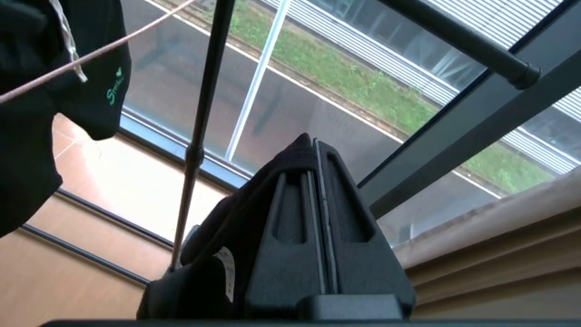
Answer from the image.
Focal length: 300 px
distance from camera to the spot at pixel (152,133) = 146 cm.
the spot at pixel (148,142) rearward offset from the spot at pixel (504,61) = 119 cm.
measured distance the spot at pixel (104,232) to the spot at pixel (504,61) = 134 cm.
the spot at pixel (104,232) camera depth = 116 cm.
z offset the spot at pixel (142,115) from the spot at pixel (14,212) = 94 cm.
